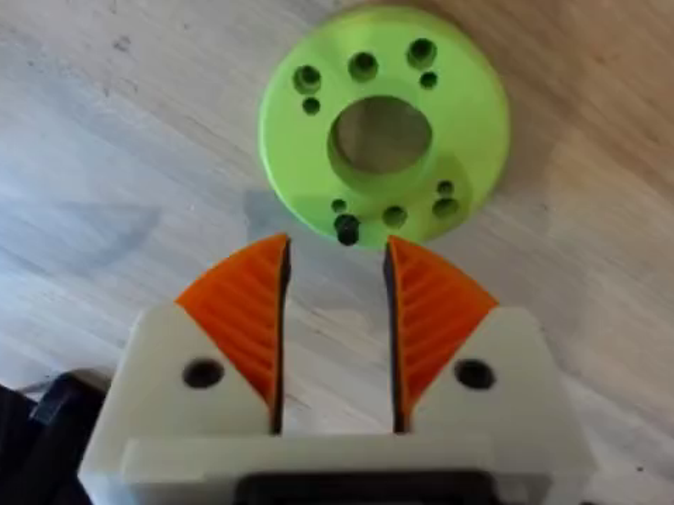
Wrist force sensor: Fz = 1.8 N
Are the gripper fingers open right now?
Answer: Yes, there's a clear gap between them.
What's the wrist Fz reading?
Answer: 1.8 N
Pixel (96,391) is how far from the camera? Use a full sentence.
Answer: Pixel (96,391) sits 31 centimeters from the camera.
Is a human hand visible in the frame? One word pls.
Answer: No
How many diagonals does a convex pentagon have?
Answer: A convex pentagon has five diagonals.
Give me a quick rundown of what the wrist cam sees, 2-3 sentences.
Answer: A round, bright green part with a large center hole and several smaller holes lies on a pale wood-look surface. A gripper with white mounts and ribbed orange fingers reaches in from the bottom edge, with its fingers apart. Something black is partly visible in the lower left corner.
